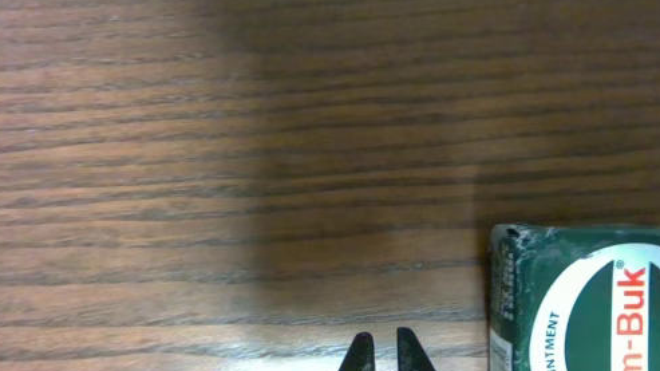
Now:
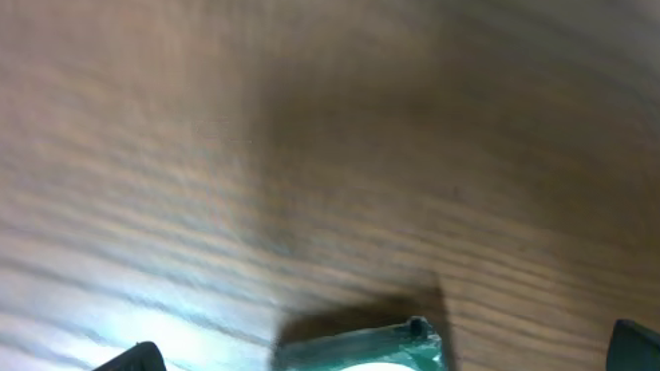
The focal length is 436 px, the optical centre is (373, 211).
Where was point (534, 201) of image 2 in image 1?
out of view
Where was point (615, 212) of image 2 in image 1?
out of view
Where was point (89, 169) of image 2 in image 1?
[372, 137]
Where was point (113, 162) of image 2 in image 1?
[393, 120]
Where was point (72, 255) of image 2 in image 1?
[392, 235]
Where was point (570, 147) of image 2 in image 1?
out of view
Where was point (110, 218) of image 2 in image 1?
[414, 181]
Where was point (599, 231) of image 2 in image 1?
out of view
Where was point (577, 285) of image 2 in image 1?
out of view
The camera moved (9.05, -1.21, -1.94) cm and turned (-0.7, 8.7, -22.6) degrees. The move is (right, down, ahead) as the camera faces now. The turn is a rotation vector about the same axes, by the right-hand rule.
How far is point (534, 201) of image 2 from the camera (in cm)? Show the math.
Same point in image 1: out of view, so can't triangulate
Depth by eye ≈ 18.8 cm
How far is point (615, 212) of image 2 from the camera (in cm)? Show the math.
Same point in image 1: out of view, so can't triangulate
Depth by eye ≈ 19.6 cm
